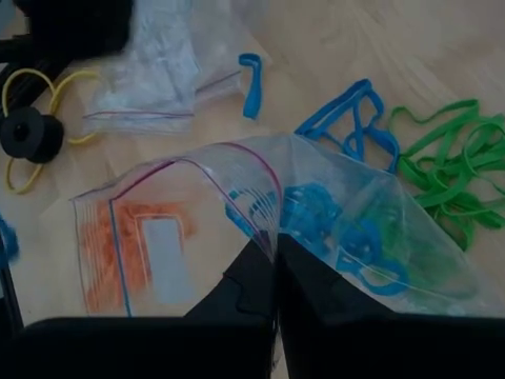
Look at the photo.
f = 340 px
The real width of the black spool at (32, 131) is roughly 8 centimeters.
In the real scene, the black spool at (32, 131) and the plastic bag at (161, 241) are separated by 23 centimeters, point to point.
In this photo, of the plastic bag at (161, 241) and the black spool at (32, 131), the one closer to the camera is the plastic bag.
